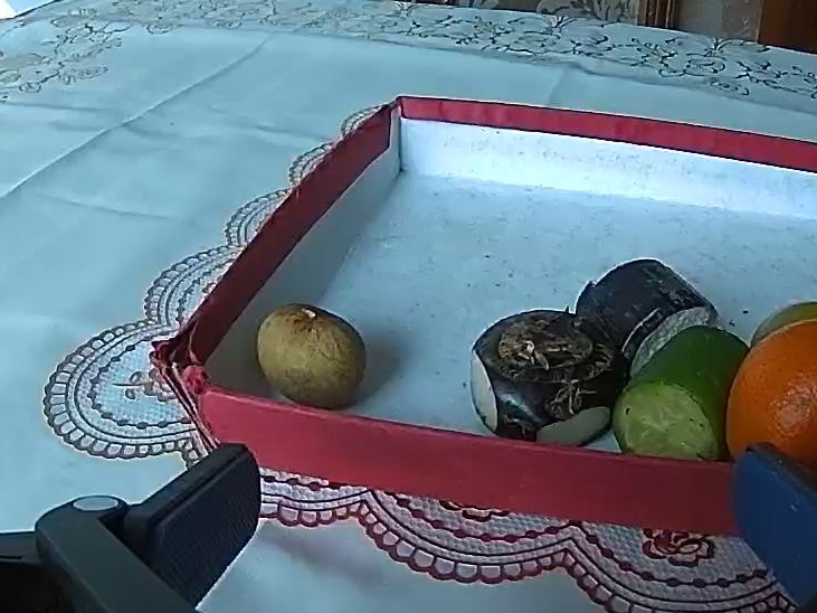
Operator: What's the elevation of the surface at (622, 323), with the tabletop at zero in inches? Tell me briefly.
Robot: Its height is 1.1 inches.
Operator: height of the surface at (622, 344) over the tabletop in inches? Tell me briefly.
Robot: It's 0.9 inches up.
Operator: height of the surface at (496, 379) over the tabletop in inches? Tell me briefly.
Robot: It's 0.8 inches up.
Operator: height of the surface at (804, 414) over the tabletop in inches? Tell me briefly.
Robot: It's 1.7 inches up.
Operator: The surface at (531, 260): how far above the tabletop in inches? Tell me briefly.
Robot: It's 0.0 inches up.
